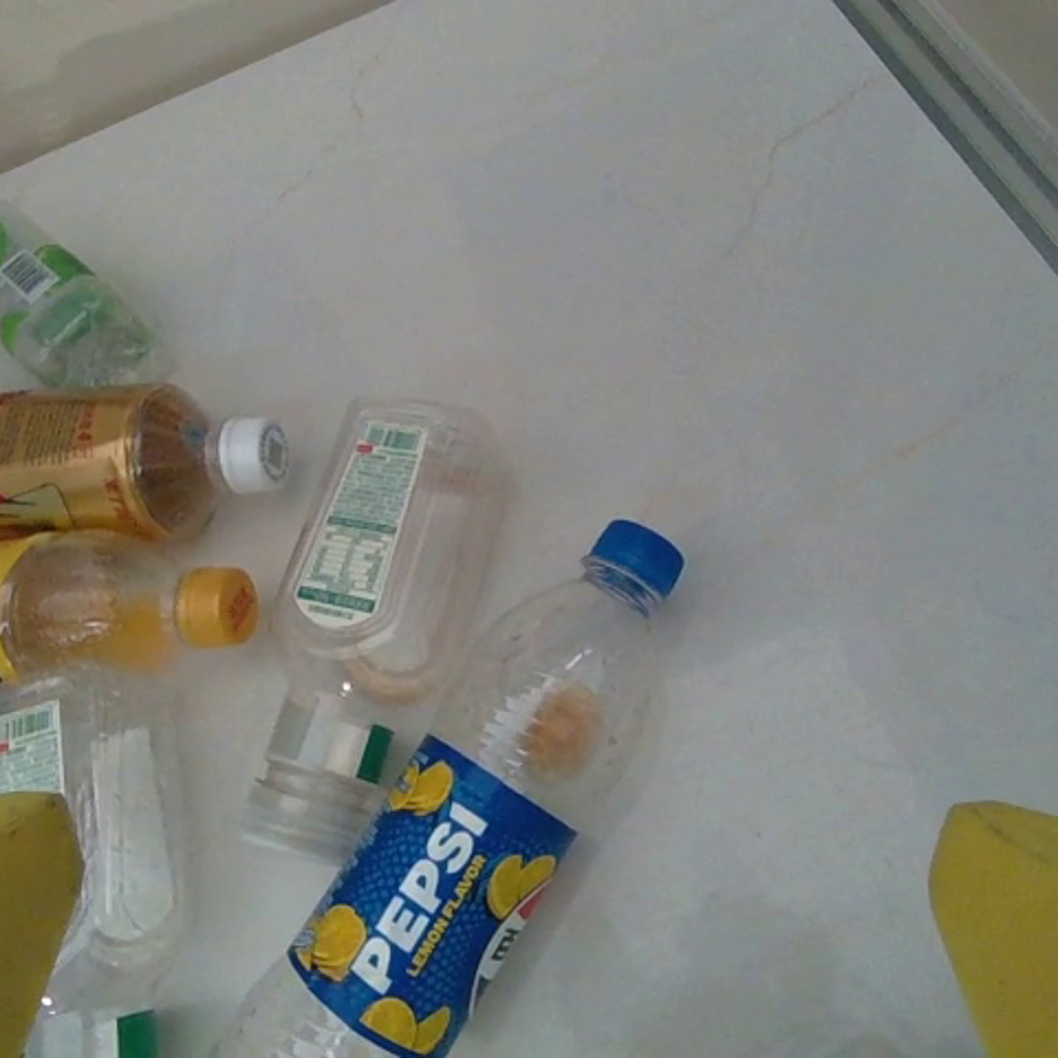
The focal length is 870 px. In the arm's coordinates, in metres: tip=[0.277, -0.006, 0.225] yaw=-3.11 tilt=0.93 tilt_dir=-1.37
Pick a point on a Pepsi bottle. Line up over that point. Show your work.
Pepsi bottle: pixel (441, 893)
Where the gripper would land: (643, 905)
Error right in the picture ≈ -0.052 m
Error up in the picture ≈ 0.001 m
Picture right, in the arm's axes = (cos(yaw), sin(yaw)) = (cos(-3.11), sin(-3.11)) = (-1.000, -0.032)
Picture up, in the arm's axes = (-sin(yaw), cos(yaw)) = (0.032, -1.000)
Move = error right × picture right + error up × picture up = -0.052 × (-1.000, -0.032) + 0.001 × (0.032, -1.000) = (0.052, 0.001) m
Goal = tip + move = (0.277, -0.006) + (0.052, 0.001) = (0.329, -0.005) m
Length of the move = √(0.052² + 0.001²) = 0.052 m
Lined up to begin with (within 0.02 m)? 0.052 ≥ 0.02, so no
